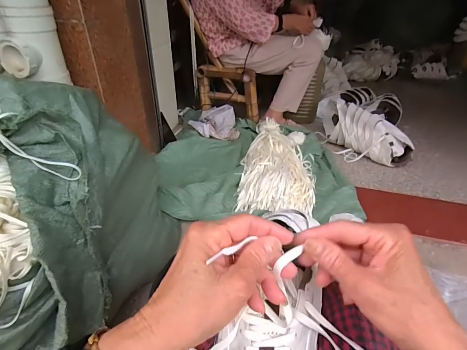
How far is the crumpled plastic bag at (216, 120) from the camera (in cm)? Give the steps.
Endpoints: (188, 122), (235, 122)
True size ≈ 22.7 cm
Apparent size = 235 − 188 = 47 px
Focal length ≈ 290 px
Depth = focal length × true size ÷ apparent size = 290 × 22.7 ÷ 47 = 140.1 cm
